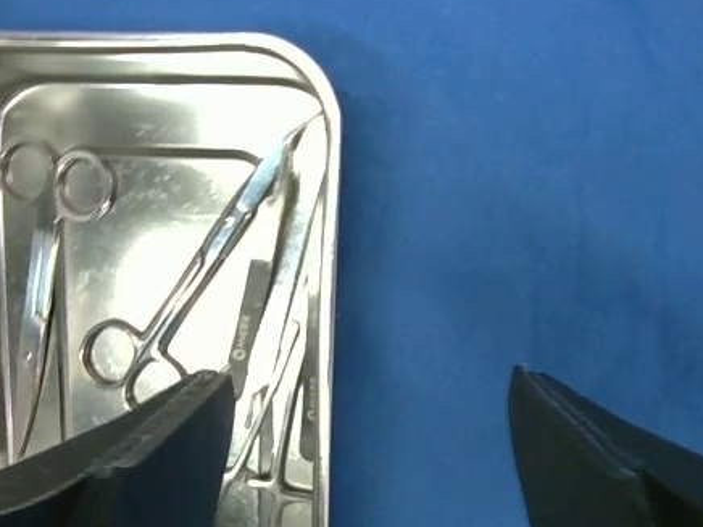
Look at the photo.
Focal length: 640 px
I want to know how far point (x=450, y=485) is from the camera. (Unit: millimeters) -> 242 mm
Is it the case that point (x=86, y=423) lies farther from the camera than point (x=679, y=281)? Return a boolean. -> True
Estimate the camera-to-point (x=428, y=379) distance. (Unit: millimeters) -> 240 mm
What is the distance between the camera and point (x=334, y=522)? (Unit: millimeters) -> 251 mm
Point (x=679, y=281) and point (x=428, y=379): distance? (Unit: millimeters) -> 97 mm
